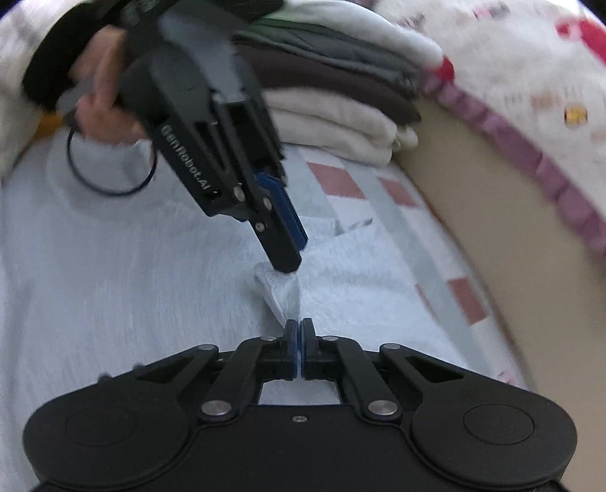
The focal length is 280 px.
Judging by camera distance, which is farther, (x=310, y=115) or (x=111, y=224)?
(x=310, y=115)

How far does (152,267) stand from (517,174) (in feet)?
1.572

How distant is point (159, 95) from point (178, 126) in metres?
0.016

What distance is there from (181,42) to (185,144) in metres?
0.061

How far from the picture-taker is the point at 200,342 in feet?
0.587

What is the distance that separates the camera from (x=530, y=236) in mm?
311

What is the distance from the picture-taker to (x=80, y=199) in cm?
20.0

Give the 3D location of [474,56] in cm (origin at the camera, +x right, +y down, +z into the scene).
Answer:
(31.7, -37.6, 32.8)

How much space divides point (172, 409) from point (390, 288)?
25.2cm

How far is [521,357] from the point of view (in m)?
0.312

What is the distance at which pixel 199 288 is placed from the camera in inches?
8.06

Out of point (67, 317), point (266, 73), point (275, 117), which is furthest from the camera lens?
point (275, 117)

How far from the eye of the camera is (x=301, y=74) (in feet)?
0.936

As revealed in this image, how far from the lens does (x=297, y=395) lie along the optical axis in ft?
0.551

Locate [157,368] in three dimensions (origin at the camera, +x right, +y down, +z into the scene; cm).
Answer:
(-4.2, 3.1, 7.4)

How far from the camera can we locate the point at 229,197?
12.7cm

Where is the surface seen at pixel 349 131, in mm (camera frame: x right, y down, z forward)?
(75, -197, 377)

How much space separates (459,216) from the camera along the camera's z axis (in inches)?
16.70

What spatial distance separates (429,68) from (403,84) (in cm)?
5.6

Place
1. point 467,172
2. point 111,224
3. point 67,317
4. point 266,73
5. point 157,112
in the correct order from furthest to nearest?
1. point 467,172
2. point 266,73
3. point 111,224
4. point 67,317
5. point 157,112

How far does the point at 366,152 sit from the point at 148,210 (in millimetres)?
330

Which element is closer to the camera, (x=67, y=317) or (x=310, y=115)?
(x=67, y=317)
